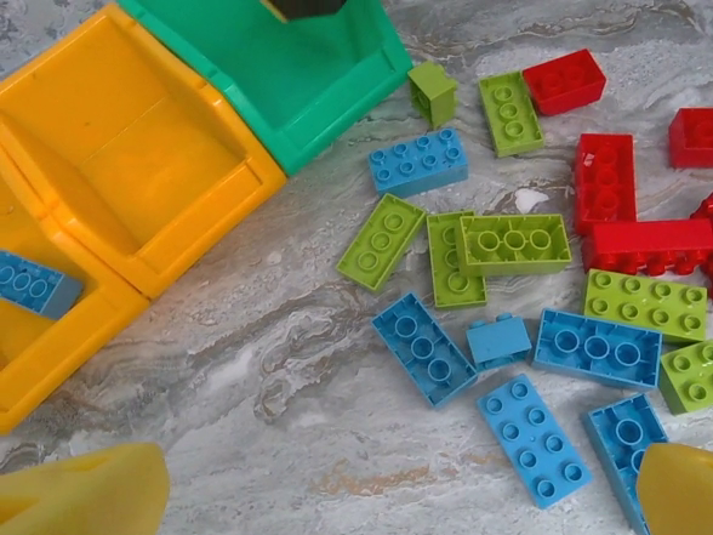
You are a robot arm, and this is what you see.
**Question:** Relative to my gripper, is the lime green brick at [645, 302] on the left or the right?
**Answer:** right

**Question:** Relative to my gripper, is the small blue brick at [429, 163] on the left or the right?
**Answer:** right

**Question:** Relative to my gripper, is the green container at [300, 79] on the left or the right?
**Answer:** left

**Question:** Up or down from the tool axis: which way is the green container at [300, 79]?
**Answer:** up

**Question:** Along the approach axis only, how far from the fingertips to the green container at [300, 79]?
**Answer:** approx. 352 mm

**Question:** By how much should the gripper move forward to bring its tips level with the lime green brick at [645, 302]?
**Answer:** approx. 170 mm

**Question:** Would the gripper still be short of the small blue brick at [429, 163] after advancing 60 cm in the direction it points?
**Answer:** no

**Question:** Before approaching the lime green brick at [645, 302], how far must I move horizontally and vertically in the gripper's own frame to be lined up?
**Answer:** right 138 mm, down 48 mm

